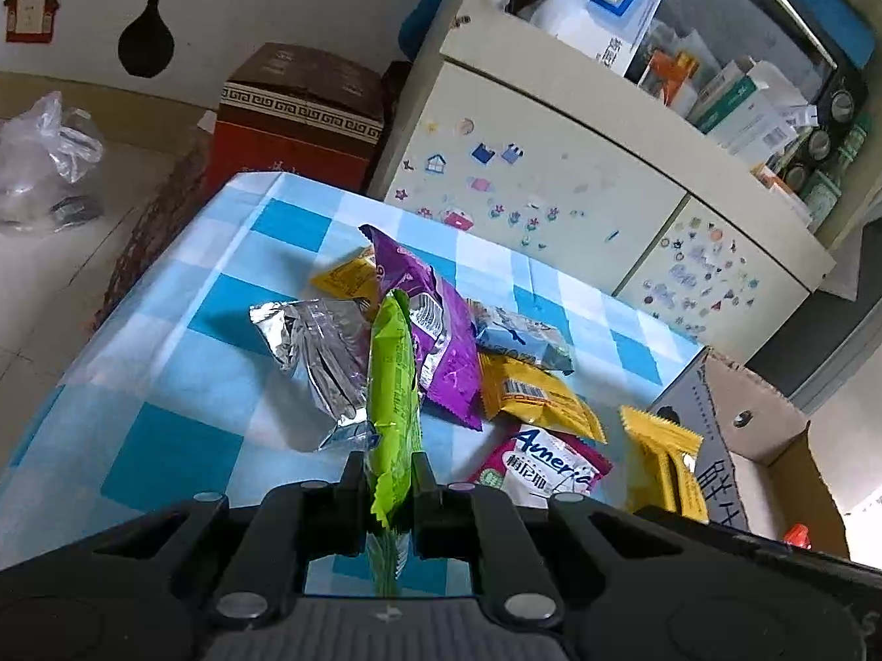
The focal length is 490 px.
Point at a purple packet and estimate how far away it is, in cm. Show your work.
Position in the image: (443, 336)
Edge pixels: (398, 243), (480, 430)
Span in pixels = sqrt((480 - 398)^2 + (430 - 243)^2) = 204 px
Physical span ≈ 11.9 cm
Distance from the camera = focal length * physical span / span in pixels = 490 * 11.9 / 204 = 28.6 cm
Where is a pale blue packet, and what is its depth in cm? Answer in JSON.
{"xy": [501, 330], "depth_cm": 31.5}
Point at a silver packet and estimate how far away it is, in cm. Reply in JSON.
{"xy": [315, 340], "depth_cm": 25.1}
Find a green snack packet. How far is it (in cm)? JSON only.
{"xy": [392, 366], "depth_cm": 13.5}
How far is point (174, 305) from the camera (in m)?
0.270
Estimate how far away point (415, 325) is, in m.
0.247
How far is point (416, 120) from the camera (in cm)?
38.3
